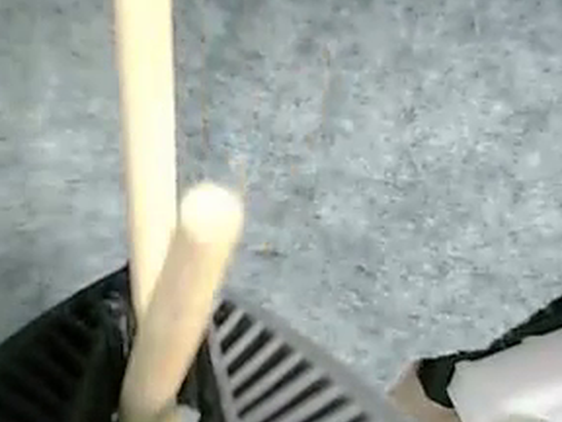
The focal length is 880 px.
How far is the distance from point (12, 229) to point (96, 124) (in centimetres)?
2.9

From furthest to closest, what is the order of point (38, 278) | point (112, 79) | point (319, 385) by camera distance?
point (38, 278) → point (112, 79) → point (319, 385)

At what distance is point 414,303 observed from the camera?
19.4cm

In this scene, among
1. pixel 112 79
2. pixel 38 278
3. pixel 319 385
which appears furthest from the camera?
pixel 38 278

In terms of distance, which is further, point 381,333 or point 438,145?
point 381,333

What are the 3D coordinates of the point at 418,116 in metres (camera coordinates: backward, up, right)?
(-0.166, 0.018, 0.025)

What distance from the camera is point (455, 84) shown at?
0.164 metres

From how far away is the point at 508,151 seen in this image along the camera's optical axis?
0.173 meters

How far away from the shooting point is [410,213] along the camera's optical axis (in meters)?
0.179

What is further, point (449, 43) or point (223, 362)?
point (449, 43)

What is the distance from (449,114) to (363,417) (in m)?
0.082

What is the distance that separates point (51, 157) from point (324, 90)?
5.2 centimetres

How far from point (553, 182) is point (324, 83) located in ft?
0.172

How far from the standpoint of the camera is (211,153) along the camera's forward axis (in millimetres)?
165

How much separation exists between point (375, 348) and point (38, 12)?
106 millimetres

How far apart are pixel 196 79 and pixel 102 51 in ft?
0.057

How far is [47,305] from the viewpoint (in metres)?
0.180

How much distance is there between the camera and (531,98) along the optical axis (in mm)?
167

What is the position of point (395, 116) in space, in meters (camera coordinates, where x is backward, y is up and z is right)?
(-0.166, 0.018, 0.021)

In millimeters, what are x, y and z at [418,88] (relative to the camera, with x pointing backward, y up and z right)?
(-163, 22, 25)

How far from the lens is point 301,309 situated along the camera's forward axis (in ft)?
0.626

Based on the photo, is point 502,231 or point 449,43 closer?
point 449,43

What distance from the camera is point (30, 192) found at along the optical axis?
0.163 meters
